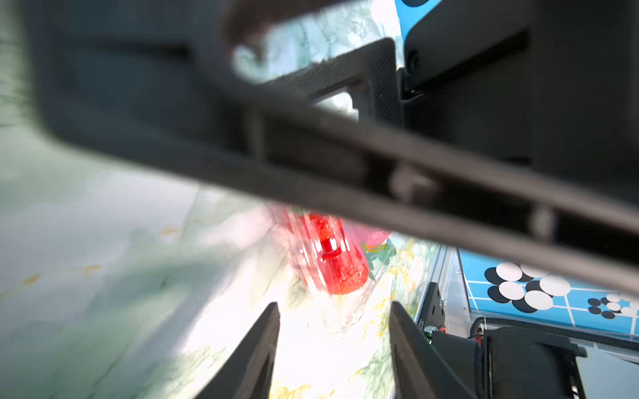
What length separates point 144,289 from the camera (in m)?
0.088

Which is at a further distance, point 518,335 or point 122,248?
point 518,335

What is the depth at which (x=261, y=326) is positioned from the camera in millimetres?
78

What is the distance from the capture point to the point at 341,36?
23.1 centimetres

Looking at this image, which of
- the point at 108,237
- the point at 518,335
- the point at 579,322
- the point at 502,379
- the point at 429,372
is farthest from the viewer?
the point at 579,322

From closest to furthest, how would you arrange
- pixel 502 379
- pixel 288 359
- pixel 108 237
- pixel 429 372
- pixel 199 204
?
1. pixel 429 372
2. pixel 108 237
3. pixel 199 204
4. pixel 288 359
5. pixel 502 379

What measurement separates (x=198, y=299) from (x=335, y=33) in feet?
0.770

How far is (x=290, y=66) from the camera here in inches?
6.55

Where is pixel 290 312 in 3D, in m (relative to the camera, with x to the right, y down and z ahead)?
(-0.024, 0.073, 0.142)

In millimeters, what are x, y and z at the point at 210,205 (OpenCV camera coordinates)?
(-59, 8, 110)

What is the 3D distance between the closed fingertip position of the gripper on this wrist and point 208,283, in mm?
59

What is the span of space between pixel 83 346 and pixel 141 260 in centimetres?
2.7

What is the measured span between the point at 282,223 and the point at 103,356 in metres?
0.088

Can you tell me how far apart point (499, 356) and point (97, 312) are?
1.119 feet

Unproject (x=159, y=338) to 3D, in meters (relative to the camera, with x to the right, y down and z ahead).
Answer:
(-0.068, 0.056, 0.090)

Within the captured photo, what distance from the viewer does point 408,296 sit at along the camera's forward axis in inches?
11.75

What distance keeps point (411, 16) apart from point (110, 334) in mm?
577

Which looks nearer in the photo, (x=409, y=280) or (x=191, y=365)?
(x=191, y=365)

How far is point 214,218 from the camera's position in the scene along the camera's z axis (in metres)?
0.111

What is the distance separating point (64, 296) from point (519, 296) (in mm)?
727

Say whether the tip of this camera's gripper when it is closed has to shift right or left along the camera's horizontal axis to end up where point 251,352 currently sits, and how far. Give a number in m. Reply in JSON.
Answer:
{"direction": "left", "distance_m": 0.023}

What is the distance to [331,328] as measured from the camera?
0.171 meters

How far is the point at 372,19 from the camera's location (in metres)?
0.300

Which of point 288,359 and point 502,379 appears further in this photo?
point 502,379

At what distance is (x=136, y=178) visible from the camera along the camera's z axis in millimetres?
89

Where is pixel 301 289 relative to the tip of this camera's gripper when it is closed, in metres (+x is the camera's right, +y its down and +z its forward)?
(-0.019, 0.013, 0.056)

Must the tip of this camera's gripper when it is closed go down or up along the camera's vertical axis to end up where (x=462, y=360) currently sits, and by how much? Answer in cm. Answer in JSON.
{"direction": "down", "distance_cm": 13.4}
